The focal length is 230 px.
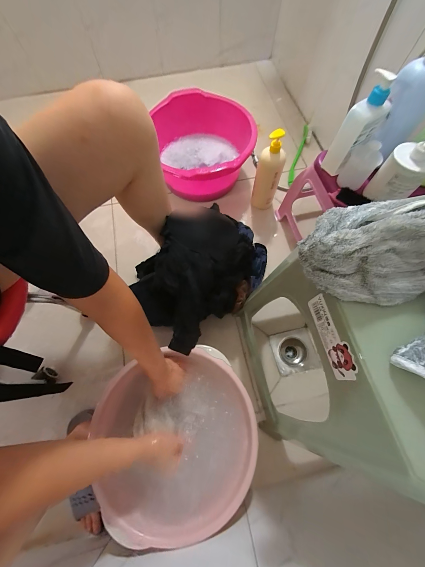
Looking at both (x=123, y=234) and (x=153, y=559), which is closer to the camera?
(x=153, y=559)

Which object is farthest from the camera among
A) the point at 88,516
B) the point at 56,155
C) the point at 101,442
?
the point at 88,516

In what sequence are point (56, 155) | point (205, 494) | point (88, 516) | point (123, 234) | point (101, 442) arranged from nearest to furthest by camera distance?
point (56, 155) < point (101, 442) < point (205, 494) < point (88, 516) < point (123, 234)

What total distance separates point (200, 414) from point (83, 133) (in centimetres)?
58.3

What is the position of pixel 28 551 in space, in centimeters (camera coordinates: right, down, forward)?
(-41.0, 59.8, 50.4)

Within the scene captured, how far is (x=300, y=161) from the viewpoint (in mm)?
914

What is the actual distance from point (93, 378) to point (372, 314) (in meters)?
0.714

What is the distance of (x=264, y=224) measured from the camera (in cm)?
93.4

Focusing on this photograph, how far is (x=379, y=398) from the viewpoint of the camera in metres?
0.192

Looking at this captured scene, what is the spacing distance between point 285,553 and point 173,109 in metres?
1.222

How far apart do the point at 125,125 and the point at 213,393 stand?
0.557 m

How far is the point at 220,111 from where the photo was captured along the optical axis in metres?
0.833

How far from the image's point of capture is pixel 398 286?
0.207 m

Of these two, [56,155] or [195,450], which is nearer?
[56,155]

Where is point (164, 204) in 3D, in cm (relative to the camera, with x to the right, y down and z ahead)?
(-10.8, -17.7, 50.7)

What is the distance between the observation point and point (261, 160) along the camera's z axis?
2.324 feet

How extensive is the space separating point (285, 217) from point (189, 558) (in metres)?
0.876

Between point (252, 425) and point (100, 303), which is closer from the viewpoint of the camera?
point (100, 303)

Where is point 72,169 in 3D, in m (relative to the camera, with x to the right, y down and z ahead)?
(-0.211, -0.173, 0.341)

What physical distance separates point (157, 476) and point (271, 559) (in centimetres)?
23.8

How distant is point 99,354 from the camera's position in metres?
0.684

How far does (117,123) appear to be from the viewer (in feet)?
1.064

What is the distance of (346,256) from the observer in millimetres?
197
